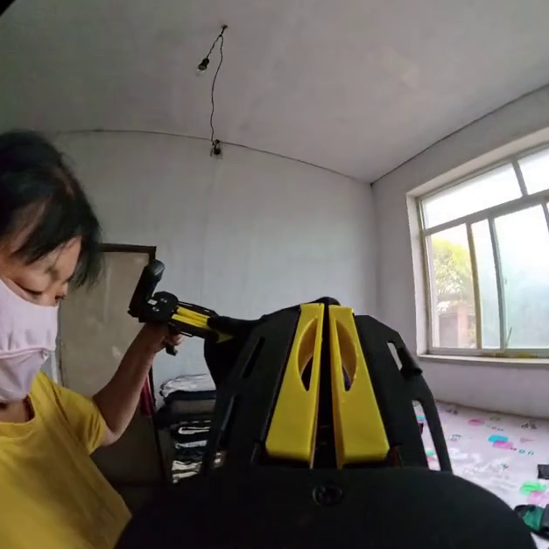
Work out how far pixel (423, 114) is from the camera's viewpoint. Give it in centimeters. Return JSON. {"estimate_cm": 175.6}
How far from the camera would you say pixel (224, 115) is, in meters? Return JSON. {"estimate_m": 2.125}
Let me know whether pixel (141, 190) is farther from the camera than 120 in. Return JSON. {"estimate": false}
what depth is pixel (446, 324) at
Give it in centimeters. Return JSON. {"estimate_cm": 196.1}
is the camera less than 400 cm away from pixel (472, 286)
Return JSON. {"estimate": true}
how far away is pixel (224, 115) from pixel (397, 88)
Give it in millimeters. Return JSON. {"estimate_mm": 1567}
